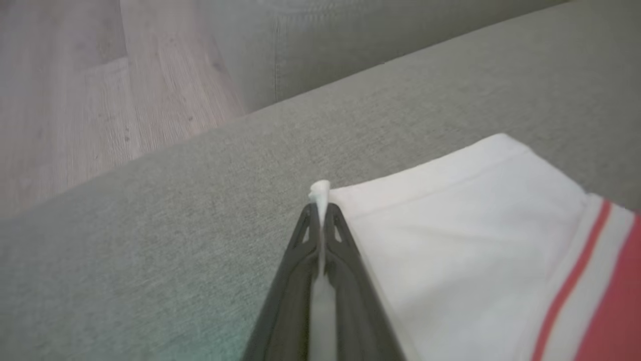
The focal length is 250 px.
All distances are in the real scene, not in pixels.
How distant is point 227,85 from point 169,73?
0.18 metres

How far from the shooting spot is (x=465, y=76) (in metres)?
0.17

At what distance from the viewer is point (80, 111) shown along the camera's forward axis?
0.63m

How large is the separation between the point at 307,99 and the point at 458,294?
14.4 centimetres

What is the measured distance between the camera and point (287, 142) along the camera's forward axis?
0.15 m

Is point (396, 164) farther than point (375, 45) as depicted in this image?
No

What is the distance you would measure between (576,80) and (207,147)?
0.812 feet

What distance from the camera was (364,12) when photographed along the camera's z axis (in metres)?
0.27

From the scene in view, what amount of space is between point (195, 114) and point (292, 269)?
2.216 feet

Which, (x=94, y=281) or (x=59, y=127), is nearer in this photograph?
(x=94, y=281)

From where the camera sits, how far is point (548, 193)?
0.11 m

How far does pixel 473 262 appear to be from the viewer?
0.324ft

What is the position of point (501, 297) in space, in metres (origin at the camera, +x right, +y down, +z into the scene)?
(0.071, 0.041, 0.092)

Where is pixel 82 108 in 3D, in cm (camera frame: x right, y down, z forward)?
(-64.1, -22.3, 63.3)

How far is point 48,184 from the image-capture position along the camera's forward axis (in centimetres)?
54.0

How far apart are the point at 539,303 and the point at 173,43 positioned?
3.214ft

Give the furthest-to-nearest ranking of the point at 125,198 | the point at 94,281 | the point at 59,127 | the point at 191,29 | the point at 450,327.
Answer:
the point at 191,29 → the point at 59,127 → the point at 125,198 → the point at 94,281 → the point at 450,327

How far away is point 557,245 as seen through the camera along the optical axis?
100 millimetres

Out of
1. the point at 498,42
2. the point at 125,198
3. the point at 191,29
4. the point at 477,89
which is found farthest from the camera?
the point at 191,29

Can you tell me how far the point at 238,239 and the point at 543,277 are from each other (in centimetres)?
13.0

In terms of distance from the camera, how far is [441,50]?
0.626 ft

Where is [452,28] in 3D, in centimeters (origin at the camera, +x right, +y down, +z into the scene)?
(18.0, -22.0, 32.3)

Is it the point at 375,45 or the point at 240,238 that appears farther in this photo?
the point at 375,45
